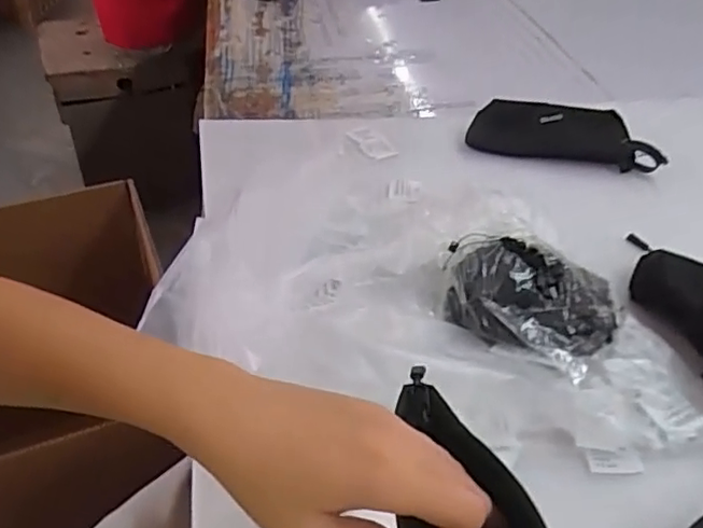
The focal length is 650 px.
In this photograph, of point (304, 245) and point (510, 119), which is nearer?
point (304, 245)

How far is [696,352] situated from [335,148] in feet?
1.487

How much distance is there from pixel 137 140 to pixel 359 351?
1402 millimetres

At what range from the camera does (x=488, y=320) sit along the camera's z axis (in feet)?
1.892

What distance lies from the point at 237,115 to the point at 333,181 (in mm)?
232

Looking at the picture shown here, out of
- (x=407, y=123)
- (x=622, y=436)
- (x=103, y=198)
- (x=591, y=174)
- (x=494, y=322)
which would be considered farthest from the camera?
(x=103, y=198)

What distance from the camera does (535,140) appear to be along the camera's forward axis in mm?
845

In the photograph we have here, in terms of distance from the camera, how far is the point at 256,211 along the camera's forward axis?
602 mm

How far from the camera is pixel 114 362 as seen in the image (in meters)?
0.324

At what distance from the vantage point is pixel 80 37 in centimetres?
176.4

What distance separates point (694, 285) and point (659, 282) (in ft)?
0.098

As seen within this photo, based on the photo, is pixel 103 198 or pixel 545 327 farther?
pixel 103 198

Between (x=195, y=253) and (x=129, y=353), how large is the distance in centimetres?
25.0

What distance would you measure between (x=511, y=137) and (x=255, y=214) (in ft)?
1.319

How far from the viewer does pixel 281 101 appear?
0.938 m

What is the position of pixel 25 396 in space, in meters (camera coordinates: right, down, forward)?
(-0.178, 0.072, 0.344)

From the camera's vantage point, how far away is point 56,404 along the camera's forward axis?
1.129ft

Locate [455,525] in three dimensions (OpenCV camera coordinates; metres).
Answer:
(0.043, 0.110, 0.285)

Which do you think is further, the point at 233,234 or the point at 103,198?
the point at 103,198

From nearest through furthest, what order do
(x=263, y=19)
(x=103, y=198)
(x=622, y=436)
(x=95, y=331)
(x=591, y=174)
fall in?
(x=95, y=331)
(x=622, y=436)
(x=591, y=174)
(x=103, y=198)
(x=263, y=19)

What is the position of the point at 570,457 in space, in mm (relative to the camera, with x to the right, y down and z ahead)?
(162, 144, 510)

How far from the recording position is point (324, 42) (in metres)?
1.125

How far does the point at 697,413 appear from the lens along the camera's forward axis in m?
0.539
